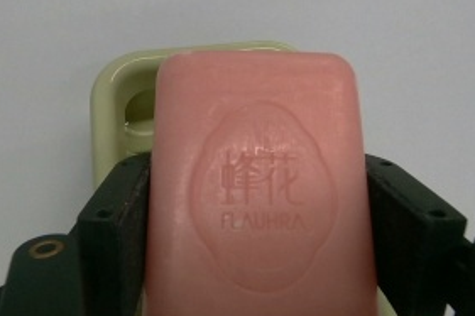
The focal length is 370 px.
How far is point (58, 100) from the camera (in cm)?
15.9
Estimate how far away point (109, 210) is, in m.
0.071
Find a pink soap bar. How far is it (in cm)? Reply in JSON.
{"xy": [261, 294], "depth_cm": 7.5}
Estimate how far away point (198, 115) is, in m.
0.084
